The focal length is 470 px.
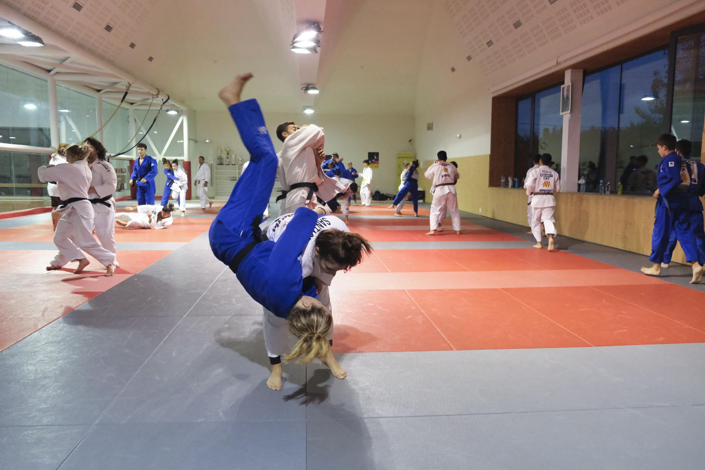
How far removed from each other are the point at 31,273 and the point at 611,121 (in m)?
8.97

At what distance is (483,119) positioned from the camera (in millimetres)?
12234

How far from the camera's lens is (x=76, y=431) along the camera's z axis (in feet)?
6.91

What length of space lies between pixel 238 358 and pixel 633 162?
7.46 meters

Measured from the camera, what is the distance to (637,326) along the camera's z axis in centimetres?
364

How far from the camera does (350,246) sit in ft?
6.82

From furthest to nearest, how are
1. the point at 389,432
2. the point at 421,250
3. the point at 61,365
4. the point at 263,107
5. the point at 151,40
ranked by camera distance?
1. the point at 263,107
2. the point at 151,40
3. the point at 421,250
4. the point at 61,365
5. the point at 389,432

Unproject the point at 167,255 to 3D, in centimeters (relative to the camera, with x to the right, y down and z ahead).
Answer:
(-255, 28, 650)

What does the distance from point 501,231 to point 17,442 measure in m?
8.74

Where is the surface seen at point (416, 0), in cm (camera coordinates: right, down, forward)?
(180, -656, 1319)

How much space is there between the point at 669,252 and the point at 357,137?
15.8 m

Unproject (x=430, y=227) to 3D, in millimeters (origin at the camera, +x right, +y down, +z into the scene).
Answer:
(1578, -150, 9562)

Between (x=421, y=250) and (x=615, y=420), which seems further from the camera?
(x=421, y=250)

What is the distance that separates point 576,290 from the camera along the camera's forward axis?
4.75m

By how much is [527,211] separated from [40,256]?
8.35m

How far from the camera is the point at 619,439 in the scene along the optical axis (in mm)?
2088

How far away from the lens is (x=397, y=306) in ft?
13.8

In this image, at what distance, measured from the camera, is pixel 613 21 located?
268 inches

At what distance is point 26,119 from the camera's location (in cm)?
1080

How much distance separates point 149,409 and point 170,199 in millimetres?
16787

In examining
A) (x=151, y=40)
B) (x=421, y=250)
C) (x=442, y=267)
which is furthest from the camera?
(x=151, y=40)

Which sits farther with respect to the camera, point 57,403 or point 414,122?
point 414,122

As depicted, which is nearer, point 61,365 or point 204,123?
point 61,365
